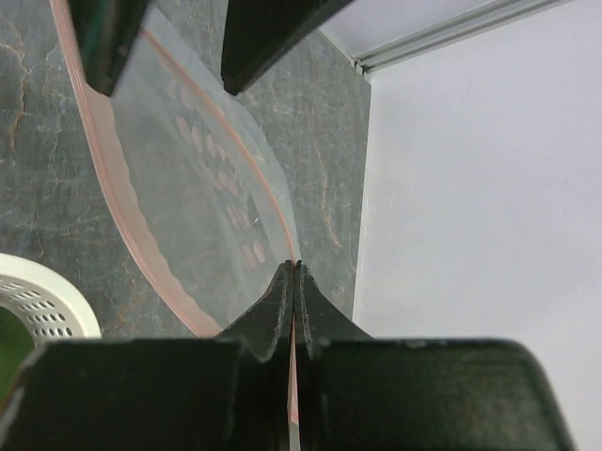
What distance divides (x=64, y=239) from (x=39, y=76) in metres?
0.137

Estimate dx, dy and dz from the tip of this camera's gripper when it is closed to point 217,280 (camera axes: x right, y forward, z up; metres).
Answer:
(-0.094, 0.284, -0.043)

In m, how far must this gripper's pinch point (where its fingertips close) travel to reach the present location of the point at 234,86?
0.082

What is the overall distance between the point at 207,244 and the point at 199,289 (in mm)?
52

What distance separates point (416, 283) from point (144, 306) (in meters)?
0.425

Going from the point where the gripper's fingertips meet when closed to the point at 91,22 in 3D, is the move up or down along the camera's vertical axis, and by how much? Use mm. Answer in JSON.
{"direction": "up", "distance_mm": 75}

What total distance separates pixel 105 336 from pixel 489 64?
27.09 inches

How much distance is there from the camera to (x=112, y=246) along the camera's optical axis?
34.2cm

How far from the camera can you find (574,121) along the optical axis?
523 millimetres

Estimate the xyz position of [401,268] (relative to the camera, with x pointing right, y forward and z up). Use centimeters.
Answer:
(17.4, 62.9, -7.2)

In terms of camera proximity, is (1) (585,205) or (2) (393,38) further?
(2) (393,38)

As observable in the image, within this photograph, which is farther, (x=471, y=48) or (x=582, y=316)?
(x=471, y=48)

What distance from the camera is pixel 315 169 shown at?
585 mm

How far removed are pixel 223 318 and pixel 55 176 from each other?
0.230 metres

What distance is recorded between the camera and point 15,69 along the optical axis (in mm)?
292

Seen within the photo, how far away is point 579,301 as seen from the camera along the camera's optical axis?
1.545 feet

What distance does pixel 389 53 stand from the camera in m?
0.729

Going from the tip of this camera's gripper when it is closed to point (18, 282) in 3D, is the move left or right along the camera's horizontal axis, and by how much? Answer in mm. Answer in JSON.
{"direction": "left", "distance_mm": 168}

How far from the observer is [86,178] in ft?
1.076

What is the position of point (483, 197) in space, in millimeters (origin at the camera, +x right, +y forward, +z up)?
(290, 574, 45)

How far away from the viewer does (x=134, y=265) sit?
35.8 cm

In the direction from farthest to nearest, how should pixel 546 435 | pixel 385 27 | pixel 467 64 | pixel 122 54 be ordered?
pixel 385 27
pixel 467 64
pixel 122 54
pixel 546 435

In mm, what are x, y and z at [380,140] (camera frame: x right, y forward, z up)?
(158, 717, 168)

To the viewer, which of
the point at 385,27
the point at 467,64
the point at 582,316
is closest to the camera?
the point at 582,316

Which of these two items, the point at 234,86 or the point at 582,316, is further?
the point at 582,316

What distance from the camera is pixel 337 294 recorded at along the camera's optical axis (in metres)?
0.613

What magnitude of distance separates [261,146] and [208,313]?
0.747ft
